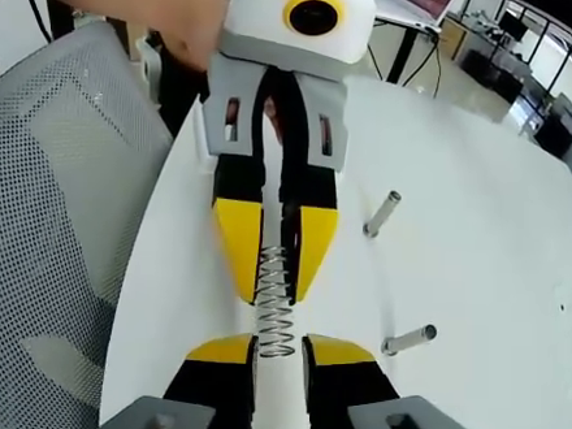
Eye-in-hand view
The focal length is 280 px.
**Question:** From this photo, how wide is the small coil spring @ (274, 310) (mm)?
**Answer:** Approximately 15 mm.

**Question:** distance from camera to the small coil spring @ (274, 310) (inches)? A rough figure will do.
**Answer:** Approximately 5 in.

